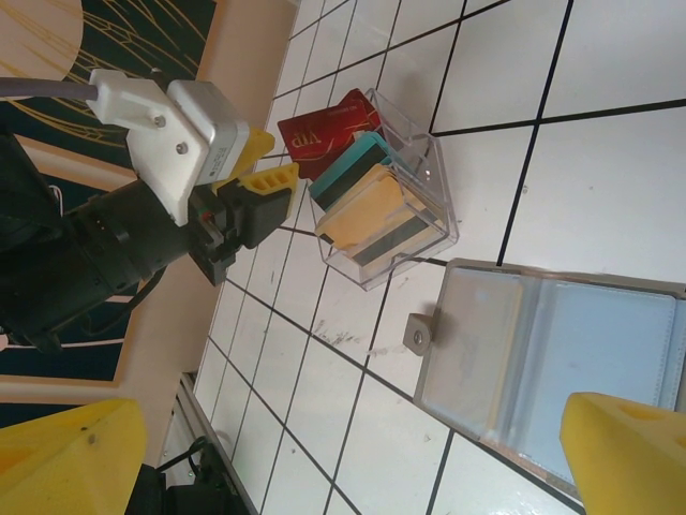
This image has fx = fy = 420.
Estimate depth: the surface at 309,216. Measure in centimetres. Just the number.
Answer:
49.0
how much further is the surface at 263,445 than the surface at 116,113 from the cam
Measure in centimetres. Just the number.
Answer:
26.5
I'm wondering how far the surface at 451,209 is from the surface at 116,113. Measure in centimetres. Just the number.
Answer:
21.9
